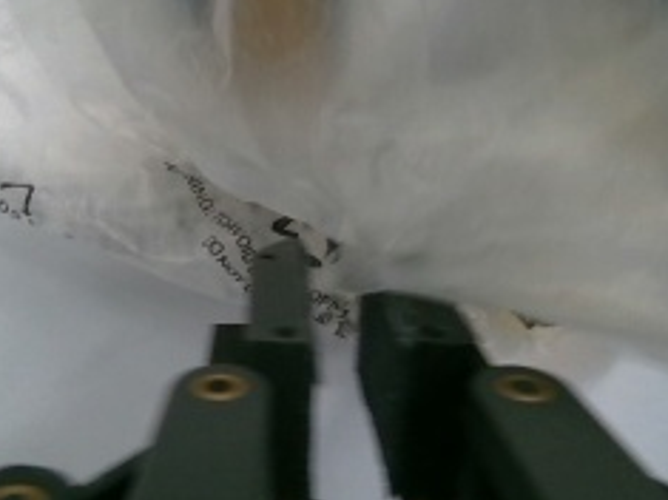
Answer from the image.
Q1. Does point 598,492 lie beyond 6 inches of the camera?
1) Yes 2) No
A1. 2

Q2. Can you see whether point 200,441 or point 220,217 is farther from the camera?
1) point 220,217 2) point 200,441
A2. 1

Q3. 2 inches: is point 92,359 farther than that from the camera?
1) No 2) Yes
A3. 2

